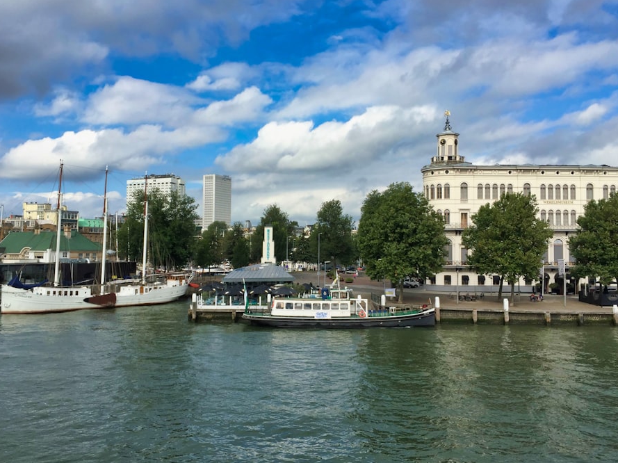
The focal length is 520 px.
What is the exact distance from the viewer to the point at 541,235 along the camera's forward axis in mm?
54751

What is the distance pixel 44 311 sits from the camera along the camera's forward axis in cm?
5540

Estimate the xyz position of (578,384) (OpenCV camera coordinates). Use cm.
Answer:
(1429, 815, 2819)

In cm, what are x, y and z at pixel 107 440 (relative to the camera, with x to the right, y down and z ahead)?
(-795, 824, 2048)

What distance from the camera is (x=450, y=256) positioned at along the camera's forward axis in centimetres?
6922

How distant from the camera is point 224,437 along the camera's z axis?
825 inches

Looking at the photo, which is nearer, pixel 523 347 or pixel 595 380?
pixel 595 380

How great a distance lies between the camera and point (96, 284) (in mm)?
65572

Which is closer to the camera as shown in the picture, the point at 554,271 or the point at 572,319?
the point at 572,319

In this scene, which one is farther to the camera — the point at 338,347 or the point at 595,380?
the point at 338,347

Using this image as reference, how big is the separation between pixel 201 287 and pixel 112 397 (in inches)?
1181

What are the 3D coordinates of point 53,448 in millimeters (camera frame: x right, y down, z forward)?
(-9676, 8190, 19595)

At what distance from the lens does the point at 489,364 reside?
32.7 meters

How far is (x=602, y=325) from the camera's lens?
48.0 m

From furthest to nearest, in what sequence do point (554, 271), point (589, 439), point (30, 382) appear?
1. point (554, 271)
2. point (30, 382)
3. point (589, 439)

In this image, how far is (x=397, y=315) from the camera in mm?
45839

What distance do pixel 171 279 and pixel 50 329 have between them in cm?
3192

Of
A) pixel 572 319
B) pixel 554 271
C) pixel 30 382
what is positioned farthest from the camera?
pixel 554 271

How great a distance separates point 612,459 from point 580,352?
18.5 meters

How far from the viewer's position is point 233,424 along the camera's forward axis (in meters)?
22.4

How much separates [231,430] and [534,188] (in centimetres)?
6034

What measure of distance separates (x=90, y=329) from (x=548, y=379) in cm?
3607

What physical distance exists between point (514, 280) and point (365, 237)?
1709cm
